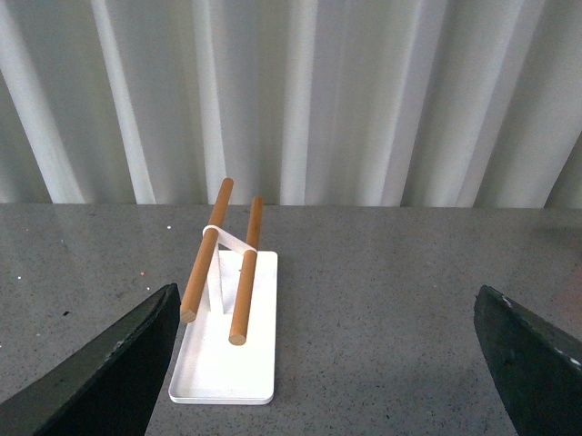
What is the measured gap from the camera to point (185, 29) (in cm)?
55.6

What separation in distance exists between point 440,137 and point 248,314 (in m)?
0.54

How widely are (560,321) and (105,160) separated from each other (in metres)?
0.79

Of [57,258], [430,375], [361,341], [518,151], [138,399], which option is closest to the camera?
[138,399]

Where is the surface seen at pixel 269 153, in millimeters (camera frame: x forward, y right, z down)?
(685, -40, -132)

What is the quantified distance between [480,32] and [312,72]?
27.8cm

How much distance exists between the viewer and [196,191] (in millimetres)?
740

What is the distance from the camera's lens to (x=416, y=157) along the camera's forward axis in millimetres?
718

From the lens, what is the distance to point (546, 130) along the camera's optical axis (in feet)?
2.20

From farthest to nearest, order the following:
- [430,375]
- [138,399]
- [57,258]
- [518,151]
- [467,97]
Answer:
[518,151] > [467,97] > [57,258] > [430,375] > [138,399]

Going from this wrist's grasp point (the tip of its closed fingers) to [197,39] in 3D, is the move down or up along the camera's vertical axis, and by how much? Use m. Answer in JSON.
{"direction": "up", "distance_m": 0.301}

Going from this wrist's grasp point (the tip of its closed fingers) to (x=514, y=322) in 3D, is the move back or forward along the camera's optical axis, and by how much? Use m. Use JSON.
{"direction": "back", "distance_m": 0.018}

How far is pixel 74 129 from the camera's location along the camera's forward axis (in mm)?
630

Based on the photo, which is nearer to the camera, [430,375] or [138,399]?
[138,399]

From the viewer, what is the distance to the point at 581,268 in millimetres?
586

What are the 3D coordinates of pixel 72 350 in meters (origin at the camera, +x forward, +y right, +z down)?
(0.412, -0.250, 0.145)

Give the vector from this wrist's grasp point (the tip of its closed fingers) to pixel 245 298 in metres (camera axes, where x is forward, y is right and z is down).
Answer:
(0.239, -0.052, 0.049)

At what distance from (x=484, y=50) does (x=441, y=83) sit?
7.9 cm

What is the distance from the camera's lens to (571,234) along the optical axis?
26.42 inches

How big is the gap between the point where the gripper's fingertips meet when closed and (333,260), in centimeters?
47.8

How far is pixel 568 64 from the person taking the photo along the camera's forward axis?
610 mm

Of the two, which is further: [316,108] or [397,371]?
[316,108]

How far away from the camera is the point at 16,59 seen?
54.3 cm

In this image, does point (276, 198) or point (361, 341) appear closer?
point (361, 341)

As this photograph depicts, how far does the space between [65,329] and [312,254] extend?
35.1cm

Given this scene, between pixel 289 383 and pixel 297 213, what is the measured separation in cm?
36.0

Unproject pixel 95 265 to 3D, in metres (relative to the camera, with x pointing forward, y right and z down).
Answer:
(0.541, -0.292, 0.064)
